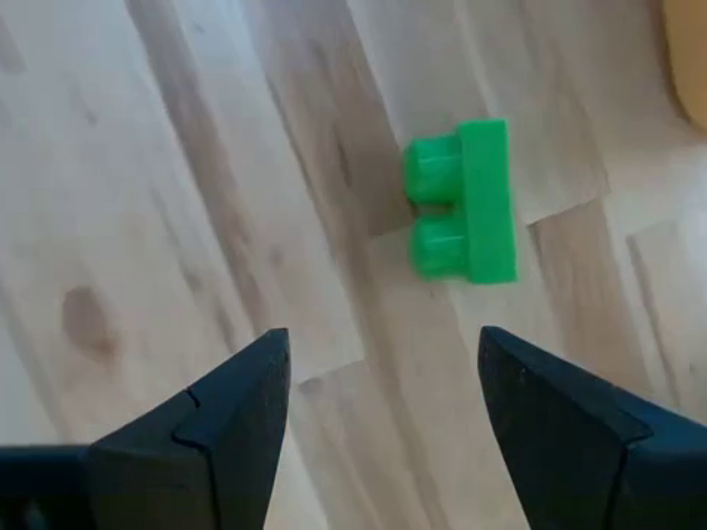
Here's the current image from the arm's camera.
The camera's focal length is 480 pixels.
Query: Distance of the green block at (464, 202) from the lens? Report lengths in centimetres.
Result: 18.7 centimeters.
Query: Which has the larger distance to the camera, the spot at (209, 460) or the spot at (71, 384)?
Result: The spot at (71, 384).
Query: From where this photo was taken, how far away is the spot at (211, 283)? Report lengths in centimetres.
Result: 20.7 centimeters.
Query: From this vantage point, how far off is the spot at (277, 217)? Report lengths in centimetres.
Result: 20.8 centimeters.
